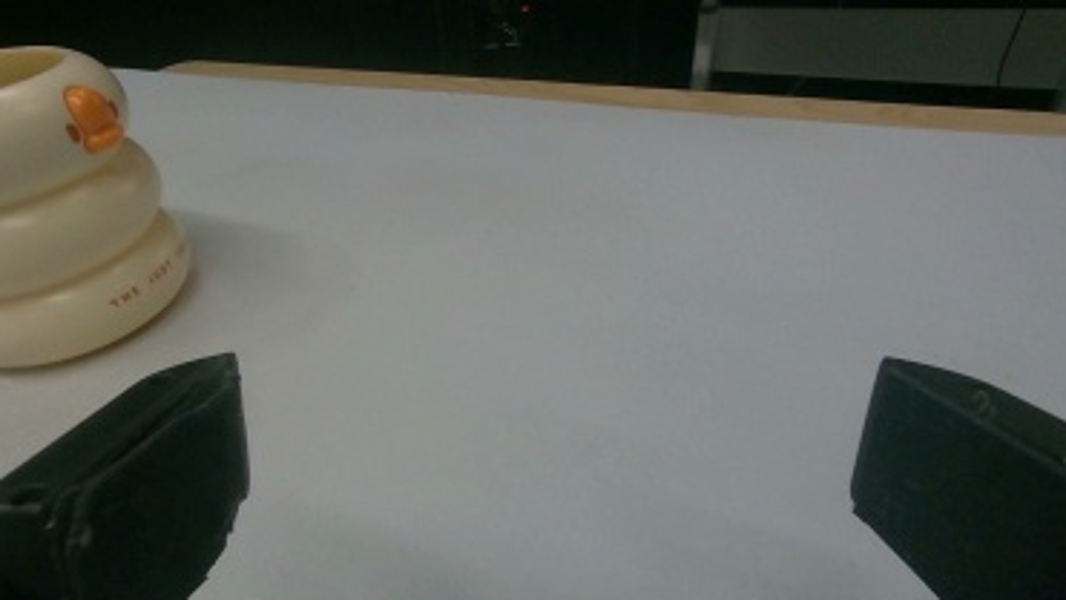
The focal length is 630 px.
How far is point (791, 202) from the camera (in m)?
0.298
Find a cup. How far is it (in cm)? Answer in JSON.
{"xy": [35, 248], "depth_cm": 21.4}
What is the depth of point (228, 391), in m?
0.080
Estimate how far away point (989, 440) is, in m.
0.067
